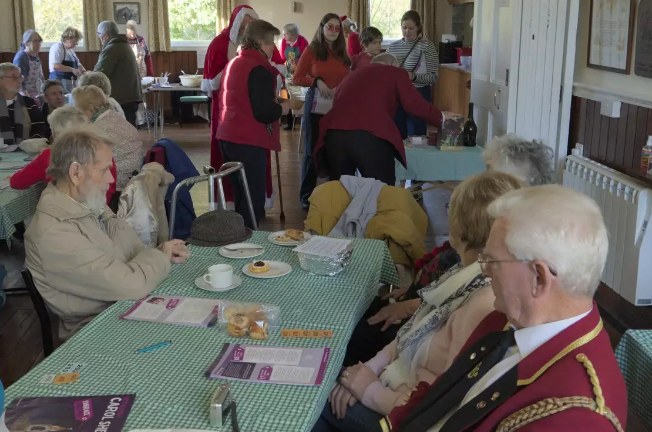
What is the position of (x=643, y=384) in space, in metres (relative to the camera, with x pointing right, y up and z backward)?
(0.84, -0.45, -1.84)

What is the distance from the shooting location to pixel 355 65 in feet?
15.1

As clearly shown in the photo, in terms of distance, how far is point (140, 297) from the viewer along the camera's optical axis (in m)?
1.99

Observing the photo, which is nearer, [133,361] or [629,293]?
[133,361]

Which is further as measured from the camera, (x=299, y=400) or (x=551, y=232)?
(x=299, y=400)

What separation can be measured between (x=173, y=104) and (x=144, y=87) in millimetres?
1403

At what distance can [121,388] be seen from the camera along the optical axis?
149 centimetres

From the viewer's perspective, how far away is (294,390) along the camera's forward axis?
1505 mm

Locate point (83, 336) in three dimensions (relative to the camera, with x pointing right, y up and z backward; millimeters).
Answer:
(-648, -323, -1745)

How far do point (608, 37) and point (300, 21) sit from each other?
22.5 ft

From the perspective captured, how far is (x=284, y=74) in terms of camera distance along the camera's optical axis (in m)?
8.40

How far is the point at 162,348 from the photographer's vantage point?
66.4 inches

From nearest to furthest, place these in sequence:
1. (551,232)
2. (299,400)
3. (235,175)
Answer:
(551,232), (299,400), (235,175)

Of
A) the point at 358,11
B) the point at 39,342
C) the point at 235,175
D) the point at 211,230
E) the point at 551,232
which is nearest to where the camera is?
the point at 551,232

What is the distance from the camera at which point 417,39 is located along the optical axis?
6188 millimetres

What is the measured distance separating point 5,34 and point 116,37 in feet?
14.3

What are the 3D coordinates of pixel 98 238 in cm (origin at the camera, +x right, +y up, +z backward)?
(-74, -7, -211)

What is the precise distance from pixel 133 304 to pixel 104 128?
6.52ft

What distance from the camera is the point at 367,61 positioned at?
4.49 metres

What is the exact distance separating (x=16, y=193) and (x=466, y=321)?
2.45m

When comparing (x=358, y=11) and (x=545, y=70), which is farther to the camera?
(x=358, y=11)

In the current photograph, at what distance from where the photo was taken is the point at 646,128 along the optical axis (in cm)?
348

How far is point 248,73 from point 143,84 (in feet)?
16.7
